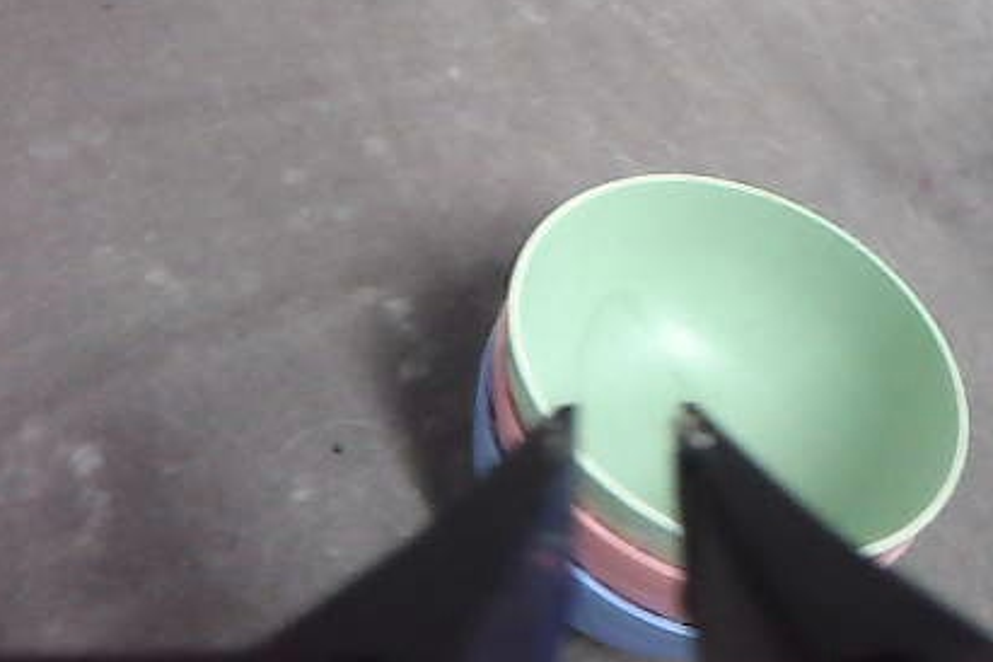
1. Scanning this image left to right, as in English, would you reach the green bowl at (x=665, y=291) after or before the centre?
After.
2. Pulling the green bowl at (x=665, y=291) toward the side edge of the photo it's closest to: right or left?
Right.
